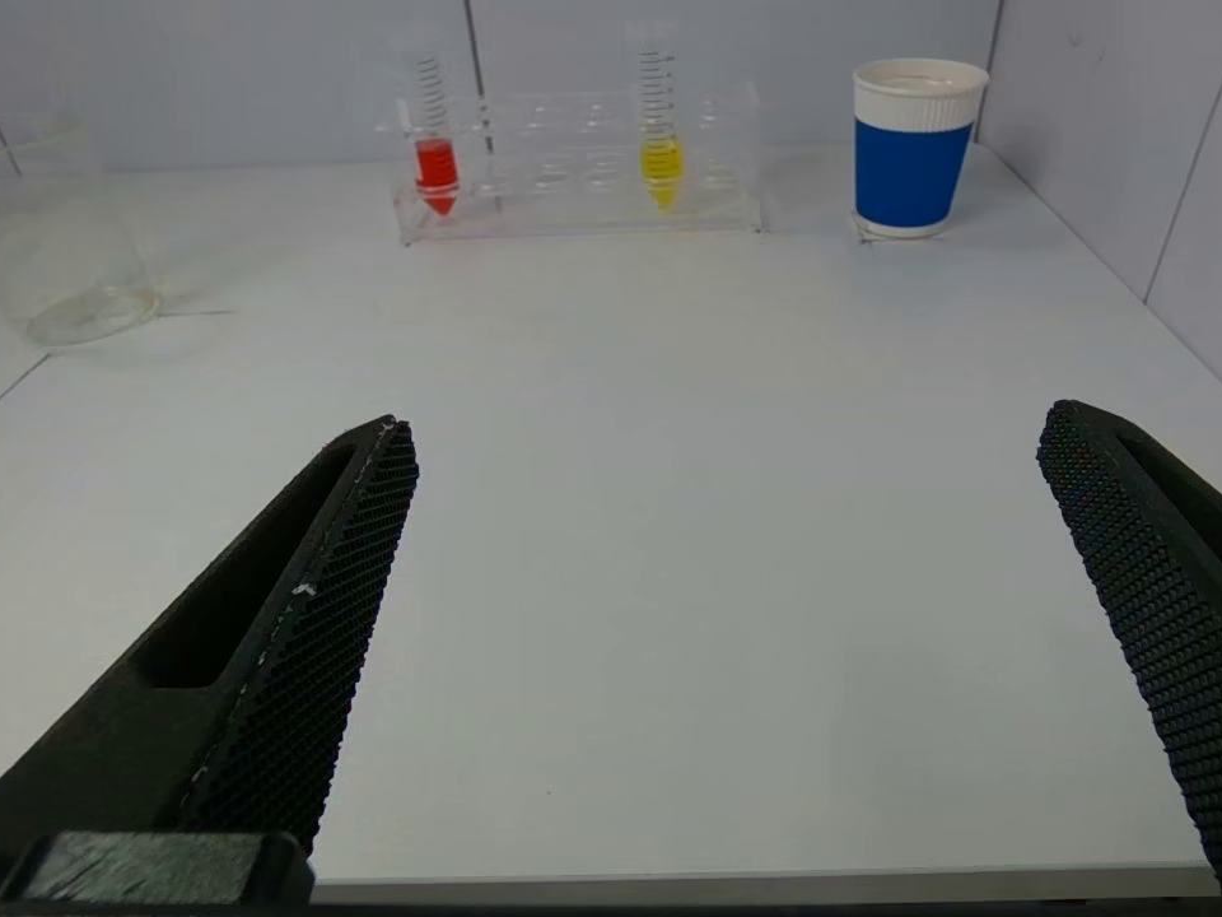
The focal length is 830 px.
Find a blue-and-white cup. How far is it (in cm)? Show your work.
Position in the image: (920, 182)
Opposite edges: (921, 59), (921, 236)
Apparent size = 236 - 59 = 177 px
Real size ≈ 11.0 cm
Depth = focal length * real size / apparent size = 830 * 11.0 / 177 = 51.6 cm
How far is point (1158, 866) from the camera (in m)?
0.210
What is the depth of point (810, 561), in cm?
30.2
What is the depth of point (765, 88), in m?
0.653
